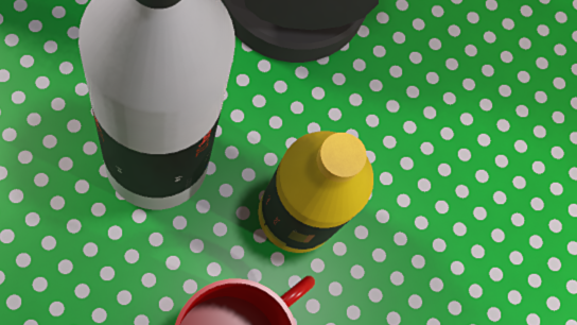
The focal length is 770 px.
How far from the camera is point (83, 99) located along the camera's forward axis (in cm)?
65.7

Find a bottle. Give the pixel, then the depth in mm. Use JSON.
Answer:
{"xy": [156, 73], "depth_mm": 402}

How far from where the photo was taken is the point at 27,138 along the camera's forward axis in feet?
2.096

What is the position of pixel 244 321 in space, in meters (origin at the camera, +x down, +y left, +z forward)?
(0.128, 0.036, 0.621)

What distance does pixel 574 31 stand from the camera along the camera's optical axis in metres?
0.757

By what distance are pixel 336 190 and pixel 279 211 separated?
0.225 ft

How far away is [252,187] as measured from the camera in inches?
25.96

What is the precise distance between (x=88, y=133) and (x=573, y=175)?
1.414 ft

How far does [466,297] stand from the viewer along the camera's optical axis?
662 mm

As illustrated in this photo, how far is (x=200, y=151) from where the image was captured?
1.745 ft

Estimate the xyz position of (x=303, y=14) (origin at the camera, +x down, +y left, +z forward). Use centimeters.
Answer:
(-12.1, -1.2, 63.5)

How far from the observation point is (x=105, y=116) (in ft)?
1.508

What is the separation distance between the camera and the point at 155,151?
0.488 m
